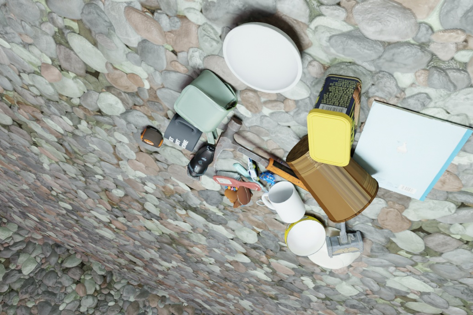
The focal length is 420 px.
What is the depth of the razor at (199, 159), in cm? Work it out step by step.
Edges: (213, 144), (190, 176)
Actual size parallel to the image plane ≈ 10.5 cm
Size in the image = √((213 - 190)² + (176 - 144)²) = 39 px
Distance = focal length · actual size / size in the image = 420 · 10.5 / 39 = 113.1 cm
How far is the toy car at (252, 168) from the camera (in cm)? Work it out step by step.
Edges: (251, 158), (253, 180)
Actual size parallel to the image plane ≈ 5.6 cm
Size in the image = √((253 - 251)² + (180 - 158)²) = 22 px
Distance = focal length · actual size / size in the image = 420 · 5.6 / 22 = 106.9 cm
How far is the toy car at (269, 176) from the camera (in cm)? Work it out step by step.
Edges: (259, 181), (275, 174)
Actual size parallel to the image plane ≈ 4.5 cm
Size in the image = √((275 - 259)² + (181 - 174)²) = 17 px
Distance = focal length · actual size / size in the image = 420 · 4.5 / 17 = 111.2 cm
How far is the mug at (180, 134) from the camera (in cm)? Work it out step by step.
Edges: (168, 124), (198, 140)
Actual size parallel to the image plane ≈ 8.2 cm
Size in the image = √((198 - 168)² + (140 - 124)²) = 34 px
Distance = focal length · actual size / size in the image = 420 · 8.2 / 34 = 101.3 cm
